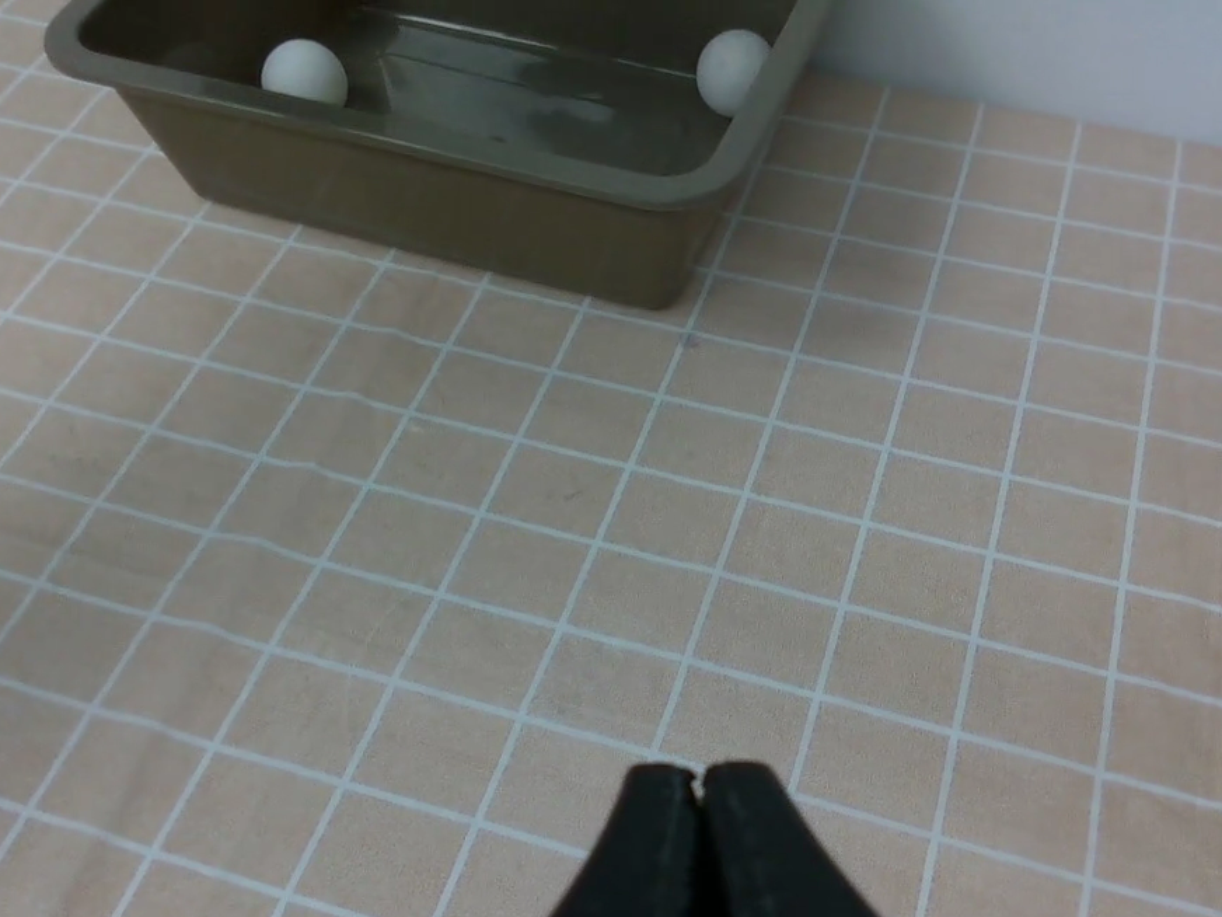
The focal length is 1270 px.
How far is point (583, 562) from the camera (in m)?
0.48
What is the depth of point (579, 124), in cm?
63.8
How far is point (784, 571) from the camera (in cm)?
47.9
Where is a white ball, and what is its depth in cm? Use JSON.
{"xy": [301, 68], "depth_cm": 60.9}
